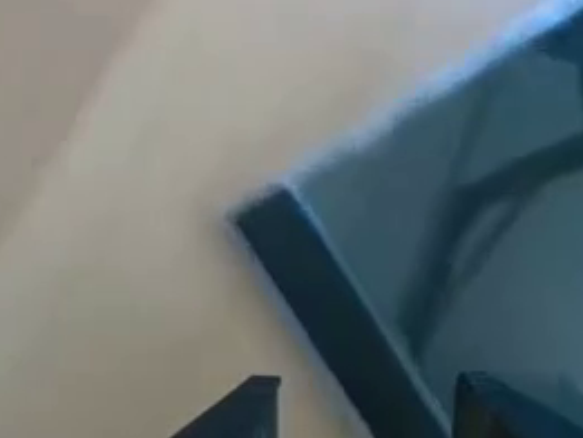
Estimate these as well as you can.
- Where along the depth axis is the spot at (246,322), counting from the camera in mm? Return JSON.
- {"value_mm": 144}
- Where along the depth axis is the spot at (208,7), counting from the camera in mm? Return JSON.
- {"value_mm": 155}
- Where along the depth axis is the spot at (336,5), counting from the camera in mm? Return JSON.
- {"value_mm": 162}
